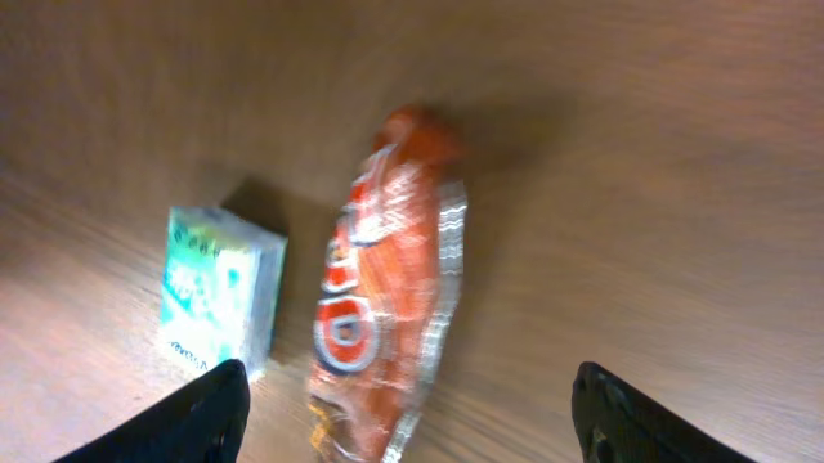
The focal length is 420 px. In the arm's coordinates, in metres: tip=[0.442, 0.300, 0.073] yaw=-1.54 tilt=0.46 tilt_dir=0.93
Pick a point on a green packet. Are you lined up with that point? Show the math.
Green packet: pixel (224, 252)
Going straight down, the gripper lands at: (479, 292)
Gap right in the picture: about -0.099 m
Gap up in the picture: about 0.013 m
Picture right, in the arm's axes = (cos(yaw), sin(yaw)) = (cos(-1.54), sin(-1.54)) = (0.031, -1.000)
Picture up, in the arm's axes = (-sin(yaw), cos(yaw)) = (1.000, 0.031)
Move = gap right * picture right + gap up * picture up = -0.099 * (0.031, -1.000) + 0.013 * (1.000, 0.031) = (0.010, 0.099) m
Goal = tip + move = (0.442, 0.300) + (0.010, 0.099) = (0.452, 0.399) m
Distance to move = sqrt(0.010^2 + 0.099^2) = 0.100 m
Lined up (within 0.02 m)? 0.100 >= 0.02, so no
